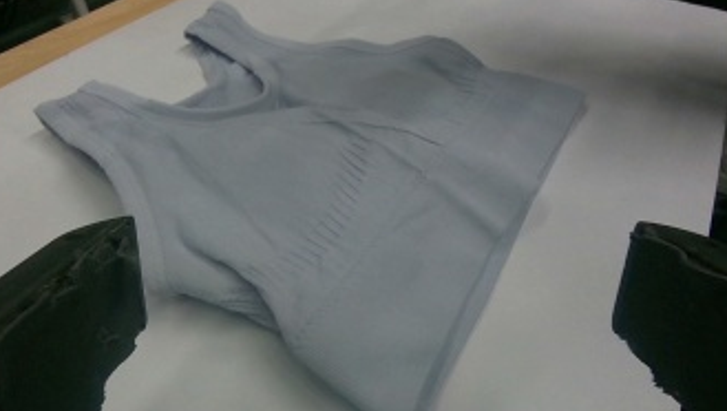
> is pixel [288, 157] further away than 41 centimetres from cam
No.
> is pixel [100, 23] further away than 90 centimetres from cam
No.
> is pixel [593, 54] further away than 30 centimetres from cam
Yes.
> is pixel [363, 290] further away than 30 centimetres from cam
No.
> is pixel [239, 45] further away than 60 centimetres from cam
No.
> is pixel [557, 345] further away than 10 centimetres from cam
Yes.
